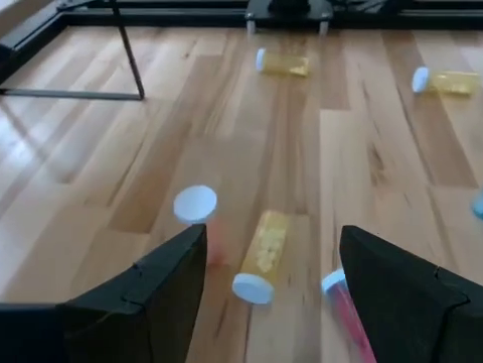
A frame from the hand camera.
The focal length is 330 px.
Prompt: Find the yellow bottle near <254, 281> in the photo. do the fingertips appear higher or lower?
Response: In the photo, the fingertips appear higher than the yellow bottle near <254, 281>.

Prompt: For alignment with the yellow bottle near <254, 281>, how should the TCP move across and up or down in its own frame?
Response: To center the yellow bottle near <254, 281> on the tool axis, the gripper moves 0.8 cm left and 7.0 cm down.

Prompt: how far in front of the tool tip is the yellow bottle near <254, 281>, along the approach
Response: Only counting the approach direction, the yellow bottle near <254, 281> is forward of the fingertip plane by 7.2 cm.

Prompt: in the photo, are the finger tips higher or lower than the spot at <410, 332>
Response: In the photo, the finger tips appear higher than the spot at <410, 332>.

